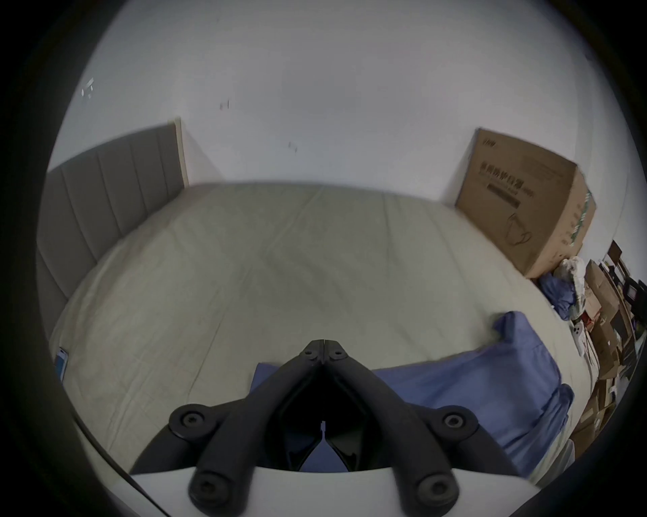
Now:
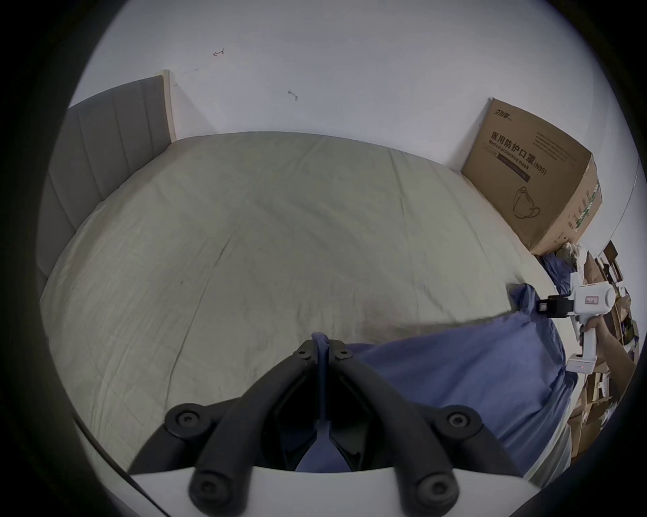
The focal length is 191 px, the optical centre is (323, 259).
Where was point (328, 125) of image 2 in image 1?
[326, 173]
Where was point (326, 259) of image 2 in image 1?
[316, 305]
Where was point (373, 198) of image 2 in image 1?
[361, 247]
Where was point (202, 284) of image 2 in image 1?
[216, 324]
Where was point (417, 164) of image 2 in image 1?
[409, 205]
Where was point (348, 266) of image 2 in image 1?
[334, 311]
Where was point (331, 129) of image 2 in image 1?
[329, 177]
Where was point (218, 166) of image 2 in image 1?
[227, 218]
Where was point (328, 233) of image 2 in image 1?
[319, 283]
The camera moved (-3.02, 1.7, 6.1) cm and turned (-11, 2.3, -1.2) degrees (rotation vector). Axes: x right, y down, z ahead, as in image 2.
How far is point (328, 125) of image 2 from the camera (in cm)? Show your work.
In image 1: (326, 173)
Lens distortion: too large to triangulate
Estimated depth: about 69.6 cm
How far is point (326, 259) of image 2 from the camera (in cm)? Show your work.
In image 1: (316, 305)
Lens distortion: small
With the camera's turn undone = (316, 305) rotated by (11, -2.3, 1.2) degrees = (308, 267)
Disparity in x = 308 - 326 = -18 px
Pixels from centre = 308 - 323 = -15 px
Depth = (focal length * move right - pixels from centre * move ahead) / disparity = (191 * (-3.02) - (-15) * 6.1) / (-18) = (-576.82 - (-91.5)) / (-18) = -485.32 / (-18) = 27.0 cm
